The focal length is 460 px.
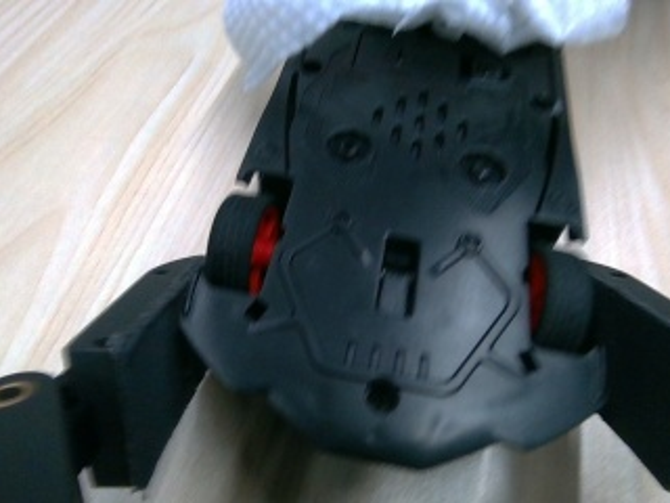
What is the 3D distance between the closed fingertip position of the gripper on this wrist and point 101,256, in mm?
74

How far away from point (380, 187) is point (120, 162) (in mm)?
94

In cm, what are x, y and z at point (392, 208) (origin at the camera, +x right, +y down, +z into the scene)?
(1.0, -0.7, 7.9)

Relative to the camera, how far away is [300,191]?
0.265 feet

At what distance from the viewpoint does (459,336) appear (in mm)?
68

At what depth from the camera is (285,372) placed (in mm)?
65

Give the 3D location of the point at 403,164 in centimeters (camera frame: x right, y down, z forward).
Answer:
(1.2, -1.6, 8.3)

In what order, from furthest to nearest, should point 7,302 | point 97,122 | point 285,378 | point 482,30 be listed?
1. point 97,122
2. point 7,302
3. point 482,30
4. point 285,378

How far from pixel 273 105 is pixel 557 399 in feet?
0.24

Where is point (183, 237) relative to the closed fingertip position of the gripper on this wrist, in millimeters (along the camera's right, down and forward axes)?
(-52, -11, 10)

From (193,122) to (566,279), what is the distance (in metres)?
0.12

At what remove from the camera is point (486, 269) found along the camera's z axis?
73 millimetres

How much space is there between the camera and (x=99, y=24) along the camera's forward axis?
6.79 inches

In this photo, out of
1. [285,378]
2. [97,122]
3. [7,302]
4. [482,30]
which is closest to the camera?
[285,378]

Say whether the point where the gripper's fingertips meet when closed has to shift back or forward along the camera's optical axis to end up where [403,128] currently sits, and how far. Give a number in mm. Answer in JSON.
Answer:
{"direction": "back", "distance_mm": 27}

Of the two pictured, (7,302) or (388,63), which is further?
(7,302)

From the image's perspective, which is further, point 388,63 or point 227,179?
point 227,179

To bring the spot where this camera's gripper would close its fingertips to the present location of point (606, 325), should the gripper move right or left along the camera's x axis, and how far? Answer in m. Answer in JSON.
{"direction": "right", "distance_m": 0.033}

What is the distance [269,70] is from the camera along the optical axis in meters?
0.12

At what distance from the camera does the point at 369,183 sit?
0.08 metres

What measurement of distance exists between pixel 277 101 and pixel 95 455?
68mm

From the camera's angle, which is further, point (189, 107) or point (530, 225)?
point (189, 107)

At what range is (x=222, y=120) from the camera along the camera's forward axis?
0.477 ft

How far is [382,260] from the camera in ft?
0.24

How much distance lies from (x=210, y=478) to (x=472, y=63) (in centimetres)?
10.2

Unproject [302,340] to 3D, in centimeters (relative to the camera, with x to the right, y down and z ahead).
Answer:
(-0.5, 1.3, 6.8)

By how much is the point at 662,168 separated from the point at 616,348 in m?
0.09
